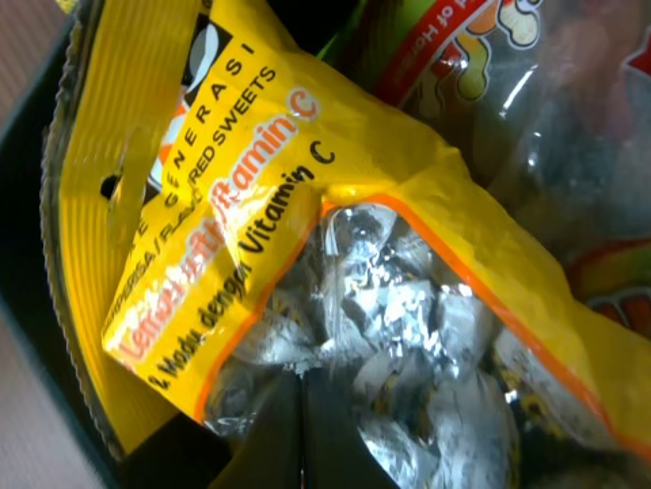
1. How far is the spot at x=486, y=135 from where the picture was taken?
9.8 cm
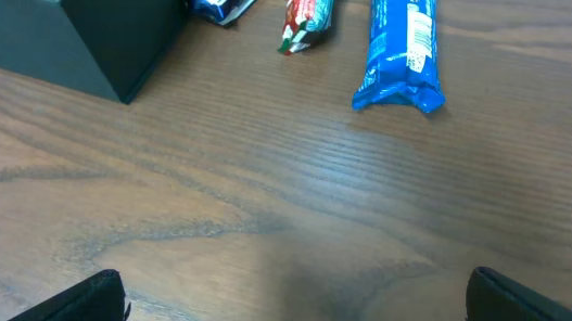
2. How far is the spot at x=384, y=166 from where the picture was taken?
21.2 cm
